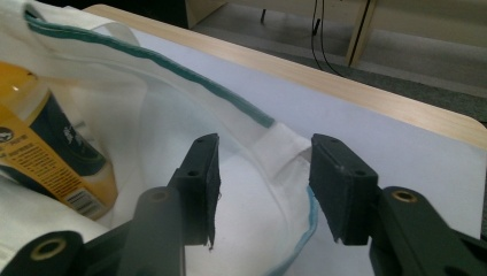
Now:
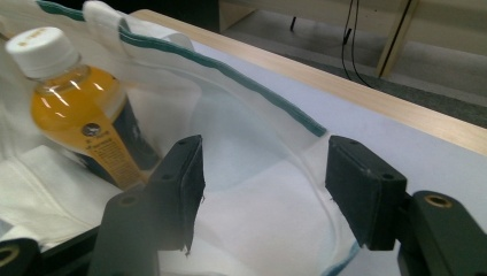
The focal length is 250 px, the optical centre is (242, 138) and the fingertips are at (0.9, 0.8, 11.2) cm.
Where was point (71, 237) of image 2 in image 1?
out of view
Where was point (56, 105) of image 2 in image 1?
out of view
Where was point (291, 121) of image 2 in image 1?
[237, 112]
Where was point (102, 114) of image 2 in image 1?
[14, 116]
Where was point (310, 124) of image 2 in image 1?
[257, 115]
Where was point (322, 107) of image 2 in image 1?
[283, 96]
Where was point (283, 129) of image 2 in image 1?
[231, 121]
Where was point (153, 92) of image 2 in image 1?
[97, 90]
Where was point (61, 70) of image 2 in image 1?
out of view
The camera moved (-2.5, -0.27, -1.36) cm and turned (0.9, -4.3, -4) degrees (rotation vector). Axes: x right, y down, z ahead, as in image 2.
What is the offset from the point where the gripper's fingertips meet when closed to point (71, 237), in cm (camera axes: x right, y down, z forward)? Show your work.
Same point in image 1: out of view, so can't triangulate
Depth by eye ≈ 16.4 cm
Right of the camera ≈ -11.4 cm
Down from the camera ≈ 6.6 cm
Offset = (right, down, depth) − fingertips = (-11.4, 6.6, 16.4) − (0.9, 0.8, 11.2) = (-12.3, 5.8, 5.2) cm
Between the fingers? no
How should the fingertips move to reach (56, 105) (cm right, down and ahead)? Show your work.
Same point in image 1: out of view, so can't triangulate
Depth by eye ≈ 15.3 cm
Right of the camera = (x − centre x) × depth / focal length = (56 − 242) × 15.3 / 250 = -11.4 cm
Down from the camera = (y − centre y) × depth / focal length = (105 − 138) × 15.3 / 250 = -2.0 cm
Offset = (right, down, depth) − fingertips = (-11.4, -2.0, 15.3) − (0.9, 0.8, 11.2) = (-12.3, -2.8, 4.1) cm
Between the fingers? no
